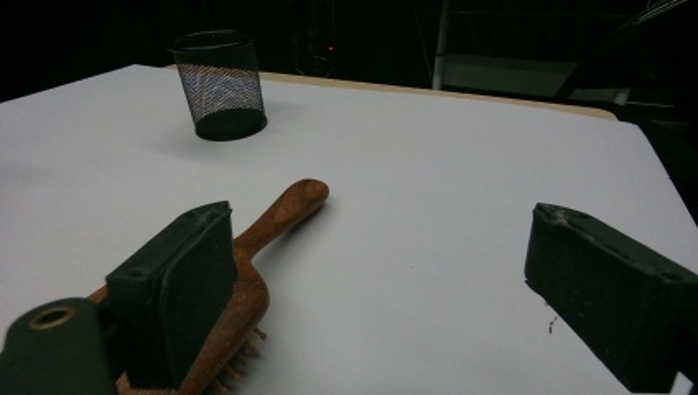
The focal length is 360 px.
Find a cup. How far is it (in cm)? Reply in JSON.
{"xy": [214, 53], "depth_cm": 34.1}
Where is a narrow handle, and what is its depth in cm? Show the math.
Position in the image: (302, 199)
Opposite edges: (270, 206), (288, 228)
Size in pixels = √((288 - 270)² + (228 - 206)²) = 28 px
Physical size ≈ 2.0 cm
Depth = focal length × physical size / size in pixels = 360 × 2.0 / 28 = 25.7 cm
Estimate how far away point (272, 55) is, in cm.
186.9
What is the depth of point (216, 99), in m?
0.366
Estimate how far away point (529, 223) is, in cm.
26.3
